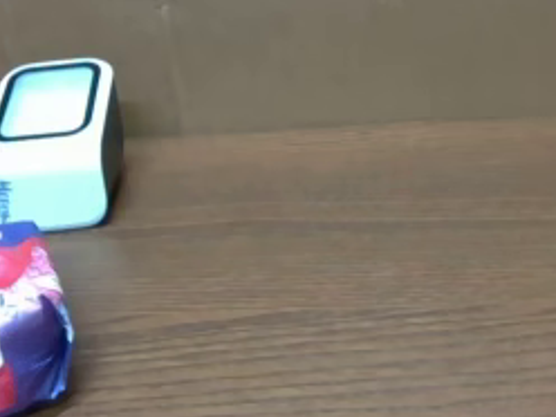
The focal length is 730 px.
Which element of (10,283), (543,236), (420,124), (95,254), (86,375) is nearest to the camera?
(10,283)

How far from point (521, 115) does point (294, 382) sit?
0.362 m

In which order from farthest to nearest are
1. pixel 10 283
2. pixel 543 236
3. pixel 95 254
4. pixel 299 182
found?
pixel 299 182, pixel 95 254, pixel 543 236, pixel 10 283

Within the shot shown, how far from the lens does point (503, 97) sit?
61.0 centimetres

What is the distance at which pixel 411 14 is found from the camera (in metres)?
0.583

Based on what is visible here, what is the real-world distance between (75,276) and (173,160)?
0.169m

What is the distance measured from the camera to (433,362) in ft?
1.196

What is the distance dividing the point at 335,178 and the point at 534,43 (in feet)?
0.671

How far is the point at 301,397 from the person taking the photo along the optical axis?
353mm

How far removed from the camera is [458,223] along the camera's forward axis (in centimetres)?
47.7

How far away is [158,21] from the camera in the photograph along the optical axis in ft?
1.999

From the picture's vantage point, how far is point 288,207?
51.9 centimetres

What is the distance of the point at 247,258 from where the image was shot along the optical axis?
466 mm

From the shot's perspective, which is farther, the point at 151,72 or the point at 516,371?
the point at 151,72

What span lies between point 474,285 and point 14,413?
251 mm

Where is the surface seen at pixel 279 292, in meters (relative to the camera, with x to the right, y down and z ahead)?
(0.001, 0.049, 0.430)

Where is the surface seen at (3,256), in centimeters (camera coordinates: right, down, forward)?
(-13.6, 2.4, 36.8)

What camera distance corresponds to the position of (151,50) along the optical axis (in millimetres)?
623

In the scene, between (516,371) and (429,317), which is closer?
(516,371)

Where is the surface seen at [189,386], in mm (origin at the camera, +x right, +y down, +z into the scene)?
(-44, 88, 370)

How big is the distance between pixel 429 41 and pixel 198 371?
1.147ft

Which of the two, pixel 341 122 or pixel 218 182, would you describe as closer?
pixel 218 182
